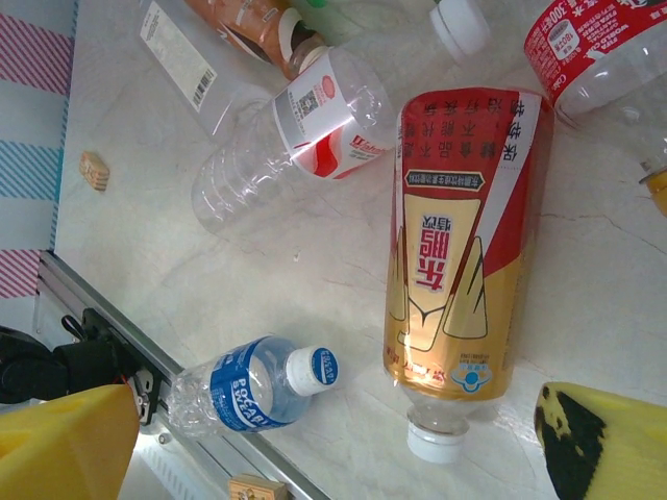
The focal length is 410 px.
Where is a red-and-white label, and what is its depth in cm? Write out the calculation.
Location: (325, 141)
Edges: (292, 82), (354, 168)
Size in pixels = √((354 - 292)² + (168 - 82)²) = 106 px
True size ≈ 6.2 cm
Distance from the camera = focal length · true size / size in pixels = 410 · 6.2 / 106 = 24.0 cm
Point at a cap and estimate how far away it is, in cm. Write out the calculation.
Location: (434, 447)
Edges: (407, 442), (461, 443)
Size in pixels = √((461 - 407)² + (443 - 442)²) = 54 px
True size ≈ 2.8 cm
Distance from the camera = focal length · true size / size in pixels = 410 · 2.8 / 54 = 21.3 cm
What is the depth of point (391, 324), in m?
0.21
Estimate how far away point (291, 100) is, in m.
0.24
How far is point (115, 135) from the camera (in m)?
0.52
